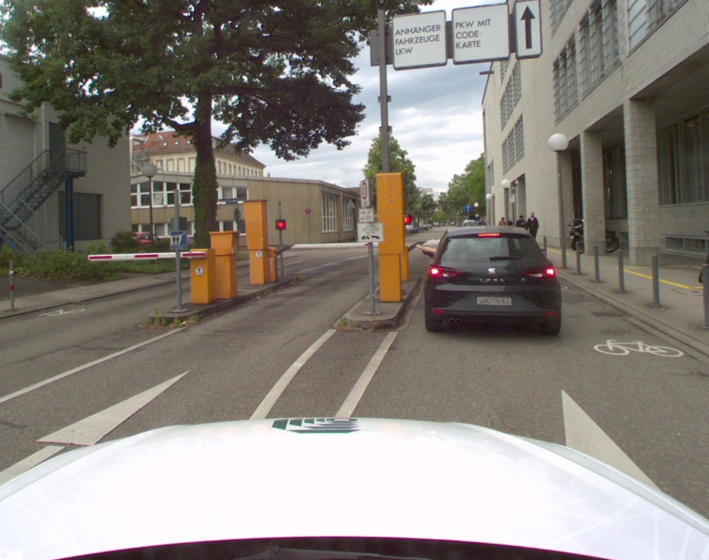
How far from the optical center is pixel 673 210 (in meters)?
19.5

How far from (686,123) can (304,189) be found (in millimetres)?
25067

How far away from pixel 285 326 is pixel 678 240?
1786cm

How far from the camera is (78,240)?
929 inches

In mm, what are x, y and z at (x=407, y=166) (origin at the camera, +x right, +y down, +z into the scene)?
(5105, -11592, 52964)

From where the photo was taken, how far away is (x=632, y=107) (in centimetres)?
1514

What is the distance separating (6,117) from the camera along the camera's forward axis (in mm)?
19240

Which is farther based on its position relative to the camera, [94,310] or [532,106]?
[532,106]

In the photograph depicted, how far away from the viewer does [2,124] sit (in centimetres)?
1905

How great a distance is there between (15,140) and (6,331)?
1563 centimetres

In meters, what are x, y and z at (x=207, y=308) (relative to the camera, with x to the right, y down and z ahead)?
(-2.66, 0.49, 9.13)

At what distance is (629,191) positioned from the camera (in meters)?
15.7

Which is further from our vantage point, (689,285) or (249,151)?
(249,151)

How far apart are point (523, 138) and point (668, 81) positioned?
83.7 feet

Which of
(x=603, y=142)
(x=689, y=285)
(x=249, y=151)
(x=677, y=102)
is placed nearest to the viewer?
(x=689, y=285)

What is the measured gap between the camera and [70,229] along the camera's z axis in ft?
71.9

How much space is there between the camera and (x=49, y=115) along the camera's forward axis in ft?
69.9

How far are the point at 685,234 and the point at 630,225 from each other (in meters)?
4.35

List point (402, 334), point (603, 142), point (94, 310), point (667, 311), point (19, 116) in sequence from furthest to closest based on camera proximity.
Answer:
point (603, 142) → point (19, 116) → point (94, 310) → point (667, 311) → point (402, 334)

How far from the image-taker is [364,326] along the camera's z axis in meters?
7.60

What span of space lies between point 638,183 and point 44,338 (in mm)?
15269

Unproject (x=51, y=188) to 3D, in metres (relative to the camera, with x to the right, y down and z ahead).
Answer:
(-12.54, -3.67, 20.10)

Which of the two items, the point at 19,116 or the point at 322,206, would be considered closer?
the point at 19,116
